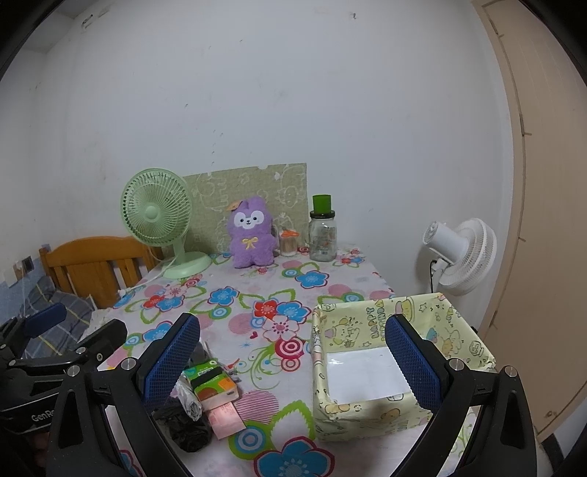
**Question:** how far is the purple plush toy from the camera along each axis (x right, y down, z forward)? give three numbers in mm.
**Answer:** [-108, -21, 636]

